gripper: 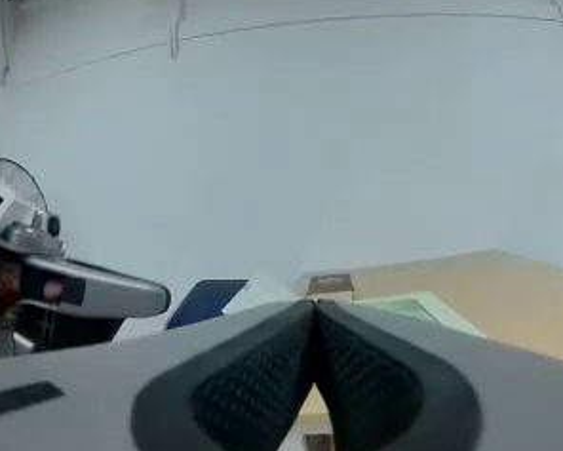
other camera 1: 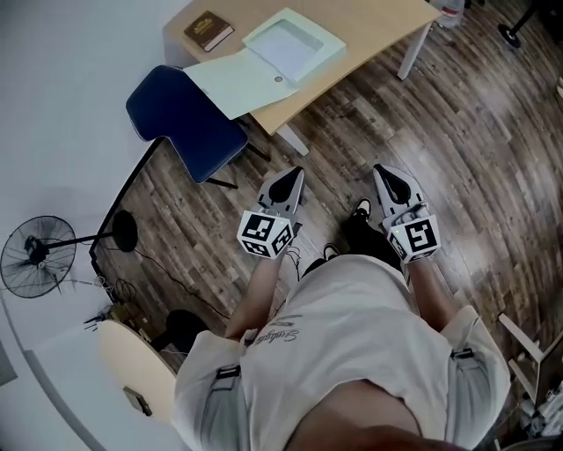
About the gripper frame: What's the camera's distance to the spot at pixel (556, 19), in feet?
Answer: 3.5
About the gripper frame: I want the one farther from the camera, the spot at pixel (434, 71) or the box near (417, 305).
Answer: spot at pixel (434, 71)
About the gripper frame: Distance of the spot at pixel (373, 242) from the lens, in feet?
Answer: 4.6
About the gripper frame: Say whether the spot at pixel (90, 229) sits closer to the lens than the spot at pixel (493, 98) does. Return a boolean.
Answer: false
